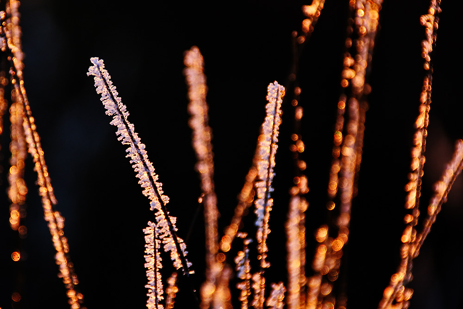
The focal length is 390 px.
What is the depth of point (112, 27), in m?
0.07
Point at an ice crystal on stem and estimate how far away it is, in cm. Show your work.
Pixel: (140, 165)
Opposite edges: (94, 57), (187, 272)
Size in the image = sqrt((187 - 94)**2 + (272 - 57)**2) = 234 px
Physical size ~ 4.5 cm
Depth = focal length * physical size / size in the image = 390 * 4.5 / 234 = 7.5 cm
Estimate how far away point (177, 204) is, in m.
0.07
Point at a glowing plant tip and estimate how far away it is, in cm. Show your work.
Pixel: (203, 154)
Opposite edges: (192, 48), (213, 281)
Size in the image = sqrt((213 - 192)**2 + (281 - 48)**2) = 234 px
Physical size ~ 4.5 cm
Depth = focal length * physical size / size in the image = 390 * 4.5 / 234 = 7.5 cm
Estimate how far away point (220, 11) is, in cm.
7.4
